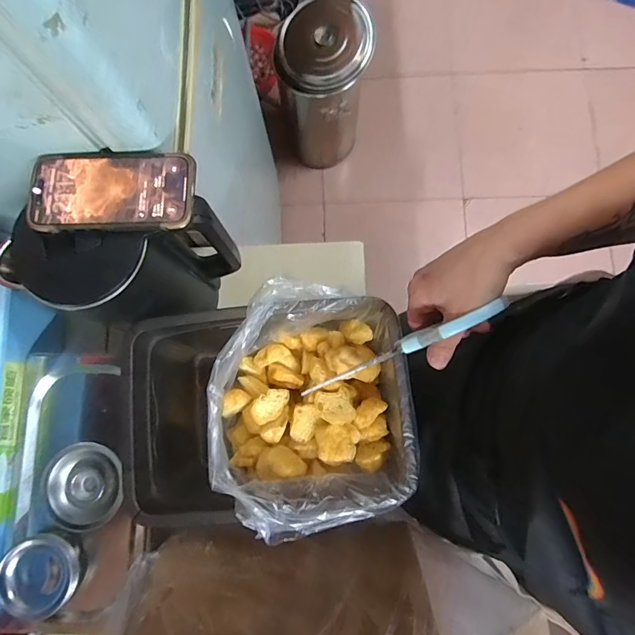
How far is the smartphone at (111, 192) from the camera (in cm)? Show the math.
Edges: (29, 192), (195, 189)
True span across the line of sight ≈ 15.8 cm
Apparent span = √((195 − 29)² + (192 − 189)²) = 166 px
Focal length ≈ 410 px
Distance from the camera = focal length × true span / apparent span = 410 × 15.8 / 166 = 39.0 cm
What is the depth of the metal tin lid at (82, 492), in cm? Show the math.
Edges: (82, 442), (82, 531)
True span across the line of sight ≈ 11.0 cm
Apparent span = 531 − 442 = 89 px
Distance from the camera = focal length × true span / apparent span = 410 × 11.0 / 89 = 50.7 cm
